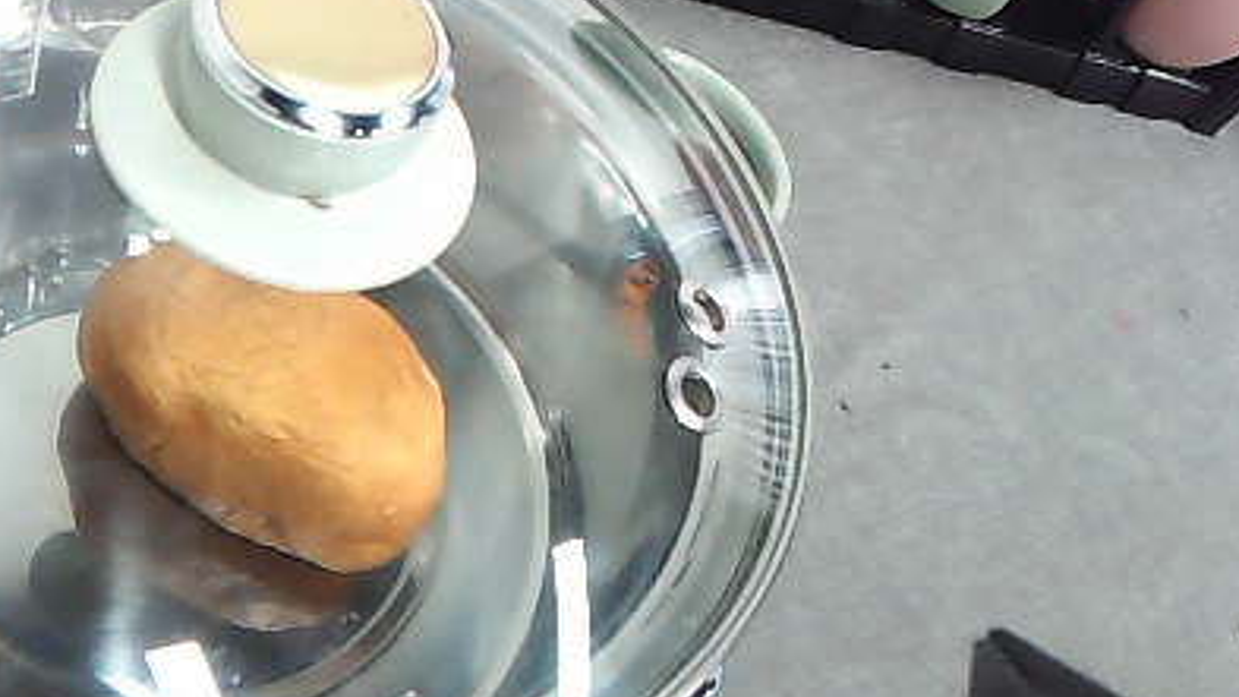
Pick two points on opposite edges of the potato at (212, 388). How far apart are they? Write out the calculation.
Physical size ≈ 8.8 cm
Endpoints: (81, 344), (445, 466)
Size in pixels = √((445 − 81)² + (466 − 344)²) = 384 px
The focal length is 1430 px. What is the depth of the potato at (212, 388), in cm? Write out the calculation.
Depth = focal length × physical size ÷ size in pixels = 1430 × 8.8 ÷ 384 = 32.8 cm
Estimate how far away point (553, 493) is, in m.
0.386
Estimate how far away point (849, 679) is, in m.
0.446
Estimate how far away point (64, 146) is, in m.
0.359
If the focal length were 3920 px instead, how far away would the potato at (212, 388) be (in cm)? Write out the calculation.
Depth = focal length × physical size ÷ size in pixels = 3920 × 8.8 ÷ 384 = 89.8 cm
